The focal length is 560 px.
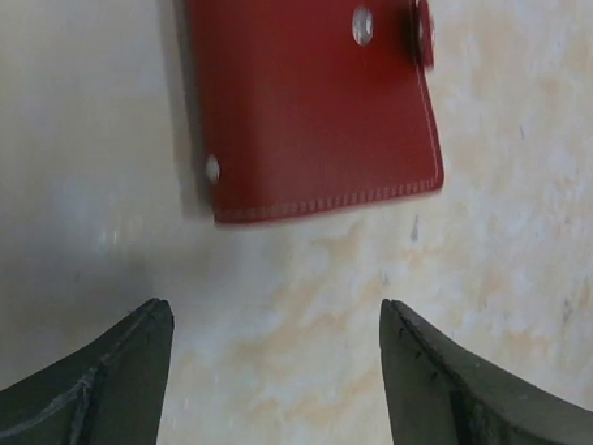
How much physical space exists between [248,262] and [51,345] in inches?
2.45

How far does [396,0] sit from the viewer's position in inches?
6.69

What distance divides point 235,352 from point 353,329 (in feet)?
0.175

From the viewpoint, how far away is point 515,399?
8.4 centimetres

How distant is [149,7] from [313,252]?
91 millimetres

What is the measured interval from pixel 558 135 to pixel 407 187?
0.167 metres

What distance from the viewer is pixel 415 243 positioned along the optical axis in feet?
0.746

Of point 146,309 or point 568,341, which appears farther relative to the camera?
point 568,341

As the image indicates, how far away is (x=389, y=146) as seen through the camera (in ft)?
0.557

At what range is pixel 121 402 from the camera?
98mm

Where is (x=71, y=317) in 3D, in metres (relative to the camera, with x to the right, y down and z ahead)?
(-0.057, 0.024, 0.139)

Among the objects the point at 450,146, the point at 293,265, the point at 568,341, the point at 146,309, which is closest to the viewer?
the point at 146,309

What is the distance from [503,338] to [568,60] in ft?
0.488

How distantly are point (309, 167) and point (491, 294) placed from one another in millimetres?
153

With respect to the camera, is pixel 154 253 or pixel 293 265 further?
pixel 293 265

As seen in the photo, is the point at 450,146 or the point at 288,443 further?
the point at 450,146

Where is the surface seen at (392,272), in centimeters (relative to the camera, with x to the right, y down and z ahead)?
(3.7, 1.9, 22.0)

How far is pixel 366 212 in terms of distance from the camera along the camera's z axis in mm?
207

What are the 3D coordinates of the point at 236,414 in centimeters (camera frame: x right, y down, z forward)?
(-1.9, 6.1, 17.5)

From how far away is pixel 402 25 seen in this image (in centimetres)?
17.2

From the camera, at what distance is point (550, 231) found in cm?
30.4

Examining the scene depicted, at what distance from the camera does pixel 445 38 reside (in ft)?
0.755

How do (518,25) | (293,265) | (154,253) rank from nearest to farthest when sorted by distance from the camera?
(154,253), (293,265), (518,25)
